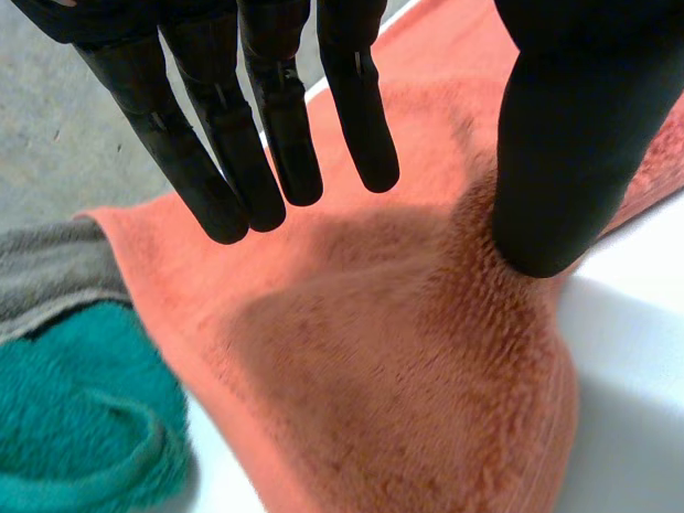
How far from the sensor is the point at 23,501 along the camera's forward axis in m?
0.109

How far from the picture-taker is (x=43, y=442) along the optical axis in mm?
138

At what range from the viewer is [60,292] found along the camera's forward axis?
0.247 metres

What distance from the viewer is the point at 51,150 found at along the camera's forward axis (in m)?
0.501

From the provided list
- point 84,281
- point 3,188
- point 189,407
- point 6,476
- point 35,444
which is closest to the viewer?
point 6,476

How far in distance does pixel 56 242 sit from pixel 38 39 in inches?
12.90

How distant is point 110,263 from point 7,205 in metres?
0.308

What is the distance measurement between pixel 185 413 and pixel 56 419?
1.80 inches

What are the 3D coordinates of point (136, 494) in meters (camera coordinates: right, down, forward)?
(-0.058, 0.067, 0.120)

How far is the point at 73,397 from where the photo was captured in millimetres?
157

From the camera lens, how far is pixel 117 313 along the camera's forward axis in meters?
0.226

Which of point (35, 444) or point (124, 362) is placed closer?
point (35, 444)

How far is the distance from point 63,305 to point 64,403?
0.086 m

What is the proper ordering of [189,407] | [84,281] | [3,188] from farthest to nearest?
[3,188] → [84,281] → [189,407]

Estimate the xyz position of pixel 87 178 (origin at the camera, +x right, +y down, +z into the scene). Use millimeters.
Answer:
(-310, -95, 525)

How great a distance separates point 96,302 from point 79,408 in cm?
9.9

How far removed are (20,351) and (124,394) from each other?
49 millimetres

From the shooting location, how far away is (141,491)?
0.121 meters

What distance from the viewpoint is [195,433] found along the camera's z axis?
163mm

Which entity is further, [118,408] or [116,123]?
[116,123]

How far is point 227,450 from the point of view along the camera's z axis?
147 mm

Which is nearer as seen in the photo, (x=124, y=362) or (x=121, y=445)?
(x=121, y=445)

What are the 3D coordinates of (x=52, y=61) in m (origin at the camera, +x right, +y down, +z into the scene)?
(-0.326, -0.220, 0.486)
